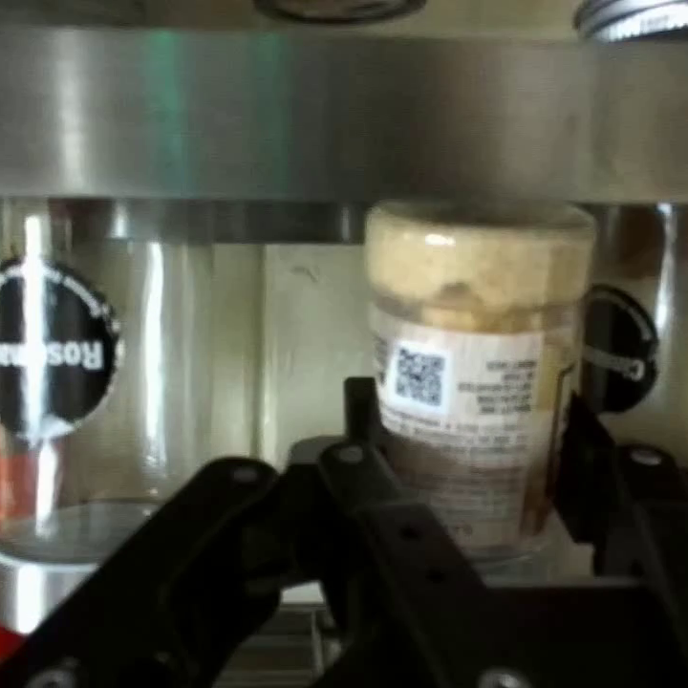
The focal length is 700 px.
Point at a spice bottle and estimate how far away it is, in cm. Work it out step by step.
Location: (480, 382)
Opposite edges: (376, 386), (570, 389)
Size in pixels = √((570 − 376)² + (389 − 386)²) = 194 px
Physical size ≈ 3.6 cm
Distance from the camera = focal length × physical size ÷ size in pixels = 700 × 3.6 ÷ 194 = 13.0 cm
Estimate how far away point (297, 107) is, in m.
0.103
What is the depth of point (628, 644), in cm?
8.5
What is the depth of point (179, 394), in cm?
13.5
